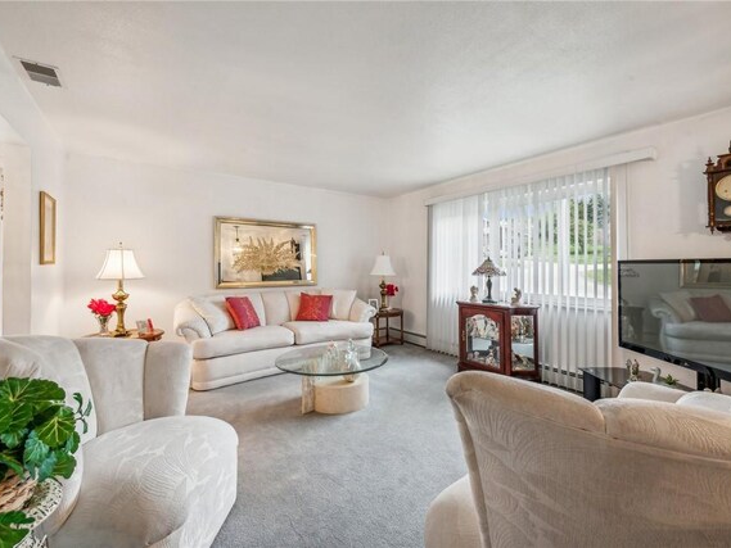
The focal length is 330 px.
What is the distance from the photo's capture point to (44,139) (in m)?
2.75

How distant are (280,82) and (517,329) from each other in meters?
3.08

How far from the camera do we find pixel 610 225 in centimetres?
288

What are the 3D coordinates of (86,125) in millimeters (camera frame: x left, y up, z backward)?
(2303, 1236, -2848)

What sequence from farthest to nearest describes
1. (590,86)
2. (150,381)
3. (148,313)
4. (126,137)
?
1. (148,313)
2. (126,137)
3. (590,86)
4. (150,381)

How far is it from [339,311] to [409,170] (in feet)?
6.96

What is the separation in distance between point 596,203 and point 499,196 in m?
1.05

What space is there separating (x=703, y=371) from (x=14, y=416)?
3.26 metres

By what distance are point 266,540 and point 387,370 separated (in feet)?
8.22

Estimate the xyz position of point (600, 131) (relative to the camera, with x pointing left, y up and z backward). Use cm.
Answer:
(-203, 123, -277)

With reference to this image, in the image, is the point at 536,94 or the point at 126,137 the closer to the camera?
the point at 536,94

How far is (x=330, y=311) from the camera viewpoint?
4662mm

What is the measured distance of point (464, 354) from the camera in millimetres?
3885

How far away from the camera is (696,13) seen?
1462 mm

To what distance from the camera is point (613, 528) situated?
62 cm

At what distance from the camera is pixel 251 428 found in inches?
99.6

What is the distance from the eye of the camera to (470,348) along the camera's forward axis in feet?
12.5

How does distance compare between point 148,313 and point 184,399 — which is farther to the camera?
point 148,313

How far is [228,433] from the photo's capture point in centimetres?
163

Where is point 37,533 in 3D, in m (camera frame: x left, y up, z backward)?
(0.91, -0.72, -0.96)

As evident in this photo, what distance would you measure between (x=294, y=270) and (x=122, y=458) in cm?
367

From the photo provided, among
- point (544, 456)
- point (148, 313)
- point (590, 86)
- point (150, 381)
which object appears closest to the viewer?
point (544, 456)

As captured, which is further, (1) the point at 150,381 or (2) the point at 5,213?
(2) the point at 5,213
